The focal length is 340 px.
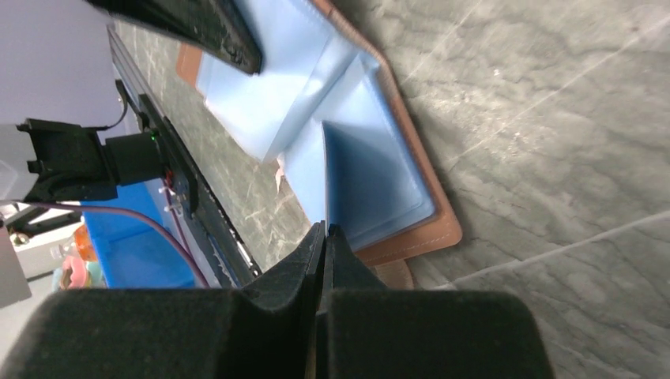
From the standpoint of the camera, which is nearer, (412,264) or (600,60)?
(600,60)

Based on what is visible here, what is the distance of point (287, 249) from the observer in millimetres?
252

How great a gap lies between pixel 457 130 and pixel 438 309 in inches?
3.81

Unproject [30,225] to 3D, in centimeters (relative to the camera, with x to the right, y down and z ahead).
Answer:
(-108.5, 13.1, 118.3)

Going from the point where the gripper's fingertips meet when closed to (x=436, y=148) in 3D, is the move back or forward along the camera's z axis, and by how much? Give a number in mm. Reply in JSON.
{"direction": "back", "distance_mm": 23}

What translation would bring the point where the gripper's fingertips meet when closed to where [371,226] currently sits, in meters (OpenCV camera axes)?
(0.019, -0.002, 0.000)

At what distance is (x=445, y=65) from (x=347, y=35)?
0.04 meters

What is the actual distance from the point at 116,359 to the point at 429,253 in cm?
12.8

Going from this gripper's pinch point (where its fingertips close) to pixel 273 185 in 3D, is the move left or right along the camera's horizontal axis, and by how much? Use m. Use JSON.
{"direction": "left", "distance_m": 0.042}

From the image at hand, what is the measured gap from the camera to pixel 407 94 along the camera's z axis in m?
0.13

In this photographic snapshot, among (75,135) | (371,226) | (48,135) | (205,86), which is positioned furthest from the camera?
(75,135)

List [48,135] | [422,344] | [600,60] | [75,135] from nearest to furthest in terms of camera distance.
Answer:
[422,344] < [600,60] < [48,135] < [75,135]

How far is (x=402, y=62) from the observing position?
129 mm

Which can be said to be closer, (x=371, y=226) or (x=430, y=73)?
(x=430, y=73)

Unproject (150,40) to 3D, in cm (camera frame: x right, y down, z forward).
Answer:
(-22.5, -17.4, 40.1)

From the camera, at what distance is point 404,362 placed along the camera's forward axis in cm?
2.9

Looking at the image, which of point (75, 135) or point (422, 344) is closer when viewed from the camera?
point (422, 344)

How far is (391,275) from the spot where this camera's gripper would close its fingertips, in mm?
38

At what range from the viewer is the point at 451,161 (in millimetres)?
123

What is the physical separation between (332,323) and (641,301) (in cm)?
10.0

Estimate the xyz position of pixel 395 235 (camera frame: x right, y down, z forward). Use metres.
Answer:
(0.023, 0.020, 0.143)

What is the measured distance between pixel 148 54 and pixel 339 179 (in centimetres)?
39.9

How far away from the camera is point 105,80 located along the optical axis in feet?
2.10

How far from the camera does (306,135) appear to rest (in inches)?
6.64

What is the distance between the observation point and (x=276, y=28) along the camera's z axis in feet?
0.48

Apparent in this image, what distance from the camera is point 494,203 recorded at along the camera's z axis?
0.376ft

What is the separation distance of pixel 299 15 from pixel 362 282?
4.25 inches
